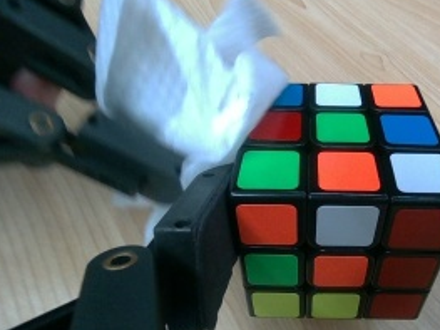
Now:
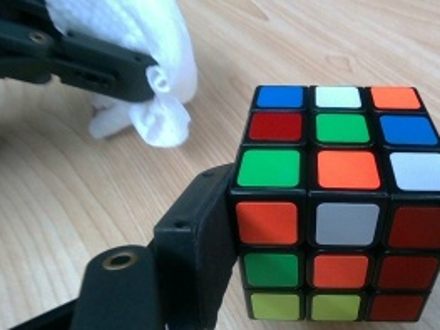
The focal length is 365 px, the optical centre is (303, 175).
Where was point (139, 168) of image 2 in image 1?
hidden
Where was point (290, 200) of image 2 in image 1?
moved
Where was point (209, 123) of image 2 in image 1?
hidden
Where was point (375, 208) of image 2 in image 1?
moved
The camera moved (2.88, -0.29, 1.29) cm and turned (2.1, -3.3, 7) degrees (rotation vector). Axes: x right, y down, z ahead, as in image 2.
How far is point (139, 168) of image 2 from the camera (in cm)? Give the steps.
Match in image 1: hidden, so can't triangulate
Estimated depth ~ 19.7 cm
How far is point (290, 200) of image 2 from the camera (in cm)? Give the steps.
Match in image 1: it moved, so can't triangulate
Estimated depth ~ 7.8 cm
